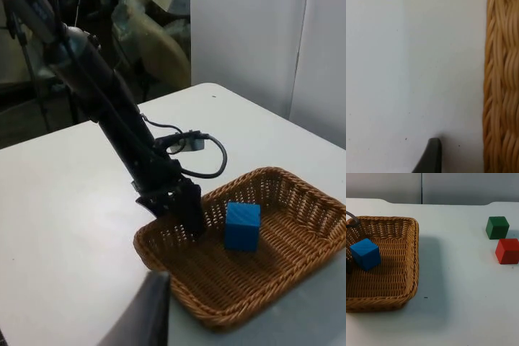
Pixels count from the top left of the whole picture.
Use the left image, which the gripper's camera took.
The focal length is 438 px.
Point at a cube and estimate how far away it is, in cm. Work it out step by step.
Position in the image: (242, 224)
Edges: (241, 250), (244, 202)
Span in pixels = √((244 - 241)² + (250 - 202)²) = 48 px
True span ≈ 7.1 cm
Distance = focal length · true span / span in pixels = 438 · 7.1 / 48 = 64.8 cm
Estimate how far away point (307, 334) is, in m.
0.559
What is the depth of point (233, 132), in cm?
95.2
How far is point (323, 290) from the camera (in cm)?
61.4
